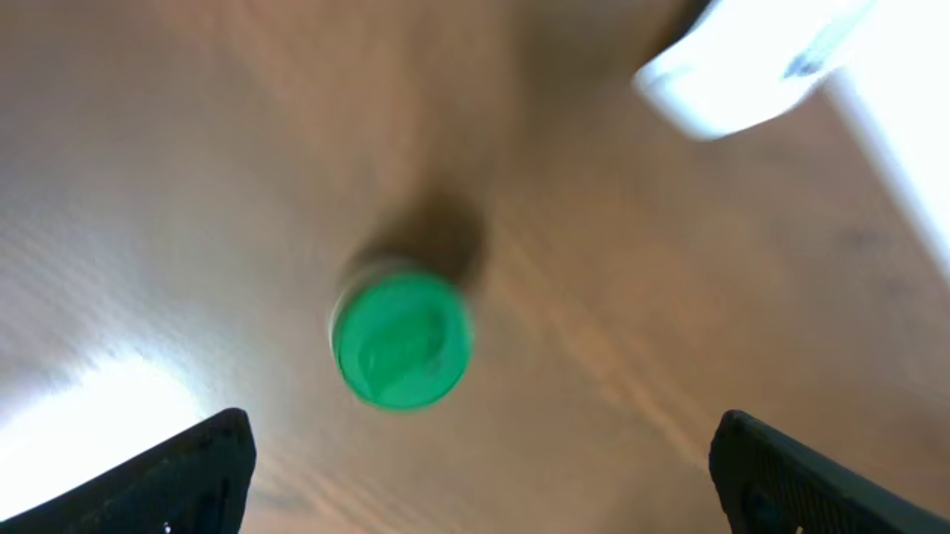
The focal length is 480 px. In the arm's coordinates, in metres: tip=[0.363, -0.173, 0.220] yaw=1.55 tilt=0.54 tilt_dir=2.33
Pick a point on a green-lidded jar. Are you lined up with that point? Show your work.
Green-lidded jar: at (401, 325)
Going straight down, the gripper lands at: (352, 310)
Offset right in the image: about 0.021 m
Offset up in the image: about -0.006 m
Image right, in the arm's axes = (cos(yaw), sin(yaw)) = (cos(1.55), sin(1.55)) = (0.021, 1.000)
Image up, in the arm's axes = (-sin(yaw), cos(yaw)) = (-1.000, 0.021)
Move = offset right * image right + offset up * image up = 0.021 * (0.021, 1.000) + (-0.006) * (-1.000, 0.021) = (0.006, 0.021) m
New position = tip + move = (0.363, -0.173) + (0.006, 0.021) = (0.369, -0.152) m
Length of the move = sqrt(0.006^2 + 0.021^2) = 0.022 m
Lined up (within 0.02 m)? 0.022 >= 0.02, so no
